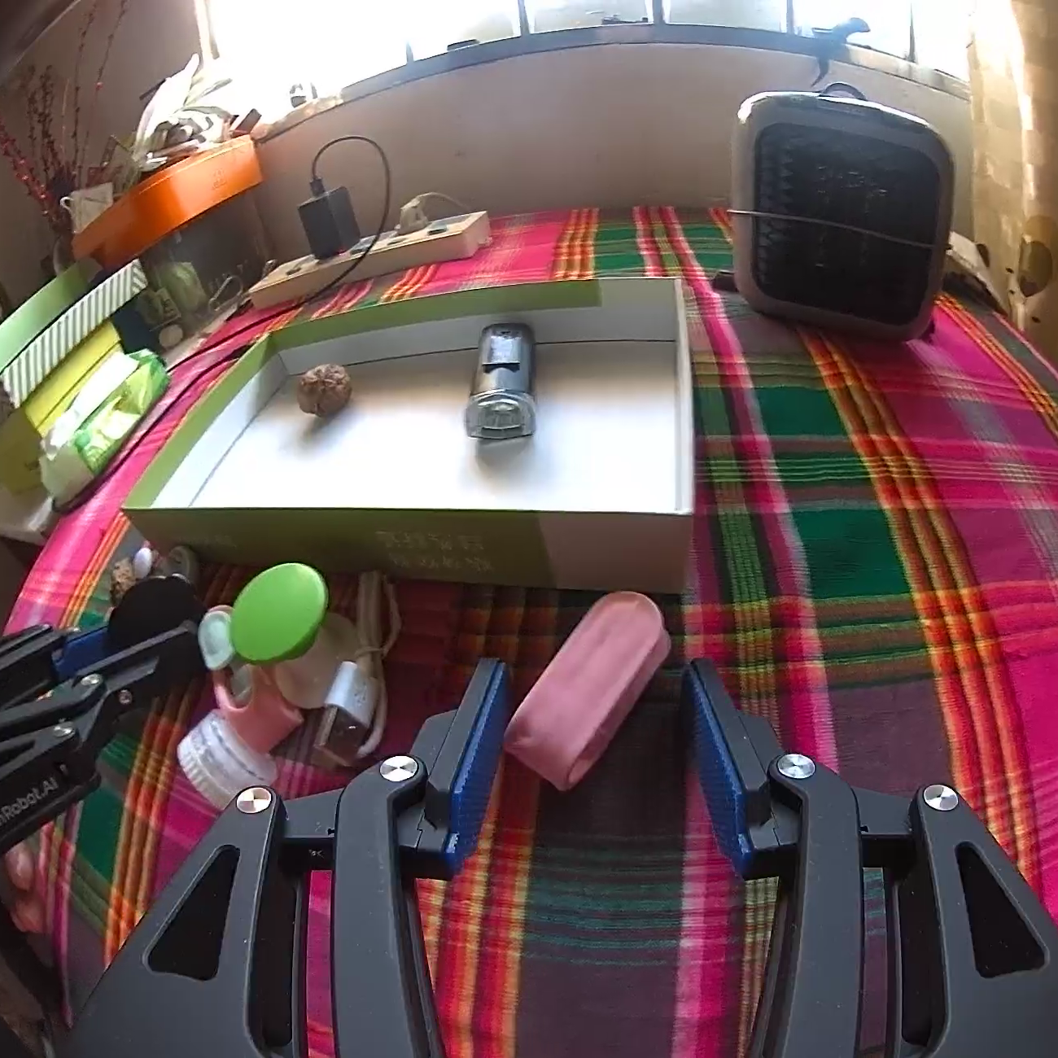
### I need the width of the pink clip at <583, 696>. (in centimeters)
About 2.1 cm.

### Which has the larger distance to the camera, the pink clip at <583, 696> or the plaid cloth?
The plaid cloth.

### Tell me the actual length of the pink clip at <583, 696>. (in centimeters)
About 4.8 cm.

